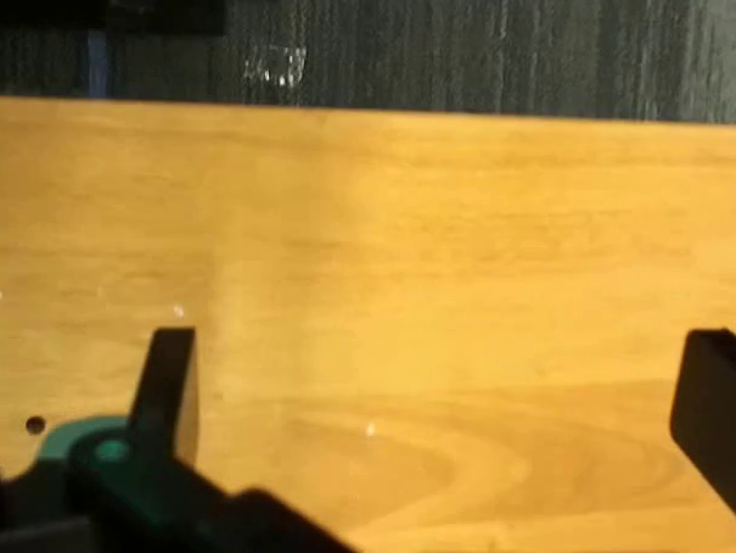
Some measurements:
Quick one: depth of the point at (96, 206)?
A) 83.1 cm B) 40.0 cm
B)
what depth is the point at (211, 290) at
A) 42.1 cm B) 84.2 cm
A)
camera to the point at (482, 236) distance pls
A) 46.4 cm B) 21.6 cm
A)
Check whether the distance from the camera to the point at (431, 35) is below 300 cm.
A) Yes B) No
A)
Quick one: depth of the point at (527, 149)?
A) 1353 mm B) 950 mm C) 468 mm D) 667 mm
C)
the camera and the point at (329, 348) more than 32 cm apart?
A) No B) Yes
B)
